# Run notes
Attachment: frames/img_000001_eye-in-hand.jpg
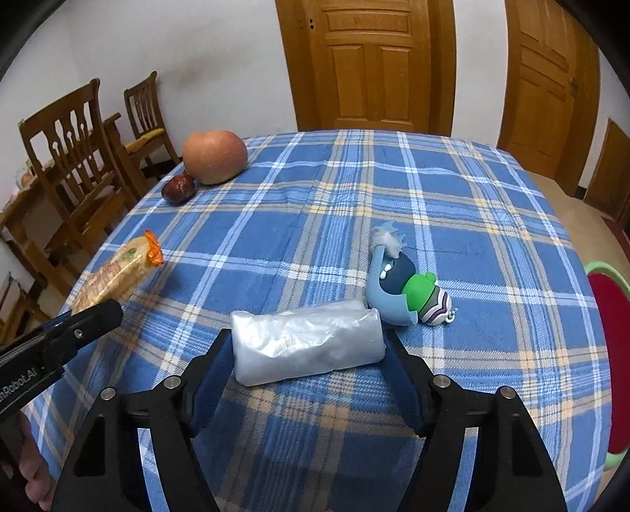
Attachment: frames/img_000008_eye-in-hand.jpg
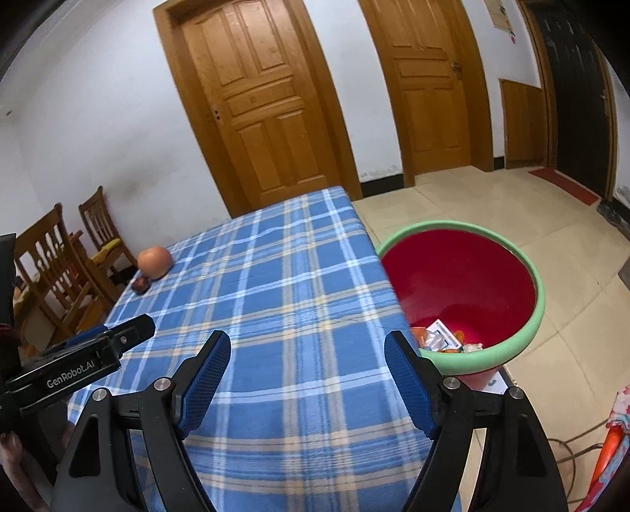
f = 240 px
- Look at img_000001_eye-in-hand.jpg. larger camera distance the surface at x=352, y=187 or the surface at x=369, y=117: surface at x=369, y=117
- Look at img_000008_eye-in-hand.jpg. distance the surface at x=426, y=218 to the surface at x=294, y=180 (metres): 1.05
